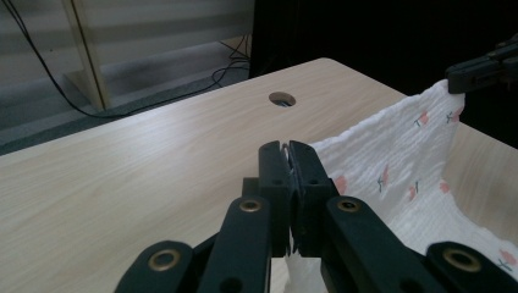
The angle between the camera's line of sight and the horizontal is 42 deg.
